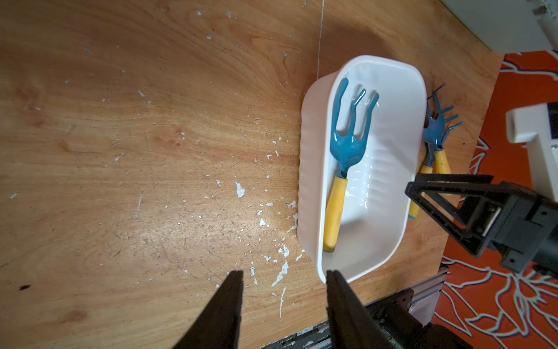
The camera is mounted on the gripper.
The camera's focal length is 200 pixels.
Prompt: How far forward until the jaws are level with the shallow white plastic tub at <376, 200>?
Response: 19.5cm.

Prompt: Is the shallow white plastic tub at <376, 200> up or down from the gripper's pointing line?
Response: Down.

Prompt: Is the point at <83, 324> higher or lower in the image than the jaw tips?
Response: Lower.

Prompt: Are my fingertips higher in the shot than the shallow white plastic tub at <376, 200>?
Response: No.

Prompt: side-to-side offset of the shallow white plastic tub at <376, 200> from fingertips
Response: 15.2cm right.

